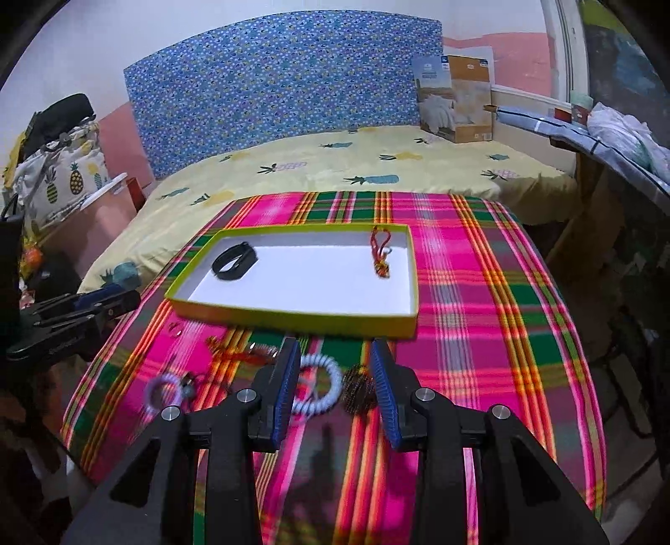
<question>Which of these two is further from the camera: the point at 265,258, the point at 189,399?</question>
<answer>the point at 265,258</answer>
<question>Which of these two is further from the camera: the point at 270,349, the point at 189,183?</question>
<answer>the point at 189,183</answer>
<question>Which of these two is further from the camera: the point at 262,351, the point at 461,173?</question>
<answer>the point at 461,173</answer>
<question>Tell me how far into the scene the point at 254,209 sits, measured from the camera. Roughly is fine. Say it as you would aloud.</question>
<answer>forty-eight centimetres</answer>
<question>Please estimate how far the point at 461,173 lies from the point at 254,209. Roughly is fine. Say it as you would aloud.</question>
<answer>sixty-eight centimetres</answer>
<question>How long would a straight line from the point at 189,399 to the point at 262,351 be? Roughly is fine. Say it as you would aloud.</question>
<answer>nine centimetres</answer>
